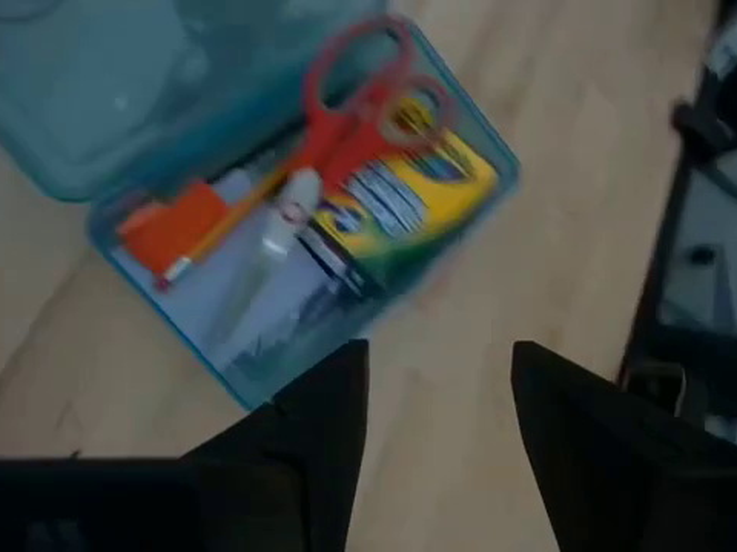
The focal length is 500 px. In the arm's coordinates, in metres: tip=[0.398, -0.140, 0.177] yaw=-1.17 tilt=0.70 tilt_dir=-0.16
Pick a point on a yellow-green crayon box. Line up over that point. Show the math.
Yellow-green crayon box: pixel (406, 193)
Spot straight below the gripper: (285, 384)
Error right in the picture ≈ 0.048 m
Error up in the picture ≈ 0.099 m
Picture right, in the arm's axes = (cos(yaw), sin(yaw)) = (cos(-1.17), sin(-1.17)) = (0.390, -0.921)
Picture up, in the arm's axes = (-sin(yaw), cos(yaw)) = (0.921, 0.390)
Move = error right × picture right + error up × picture up = 0.048 × (0.390, -0.921) + 0.099 × (0.921, 0.390) = (0.110, -0.006) m
Goal = tip + move = (0.398, -0.140) + (0.110, -0.006) = (0.508, -0.146) m
Distance to move = √(0.110² + (-0.006)²) = 0.110 m
Lined up to begin with (within 0.02 m)? 0.110 ≥ 0.02, so no
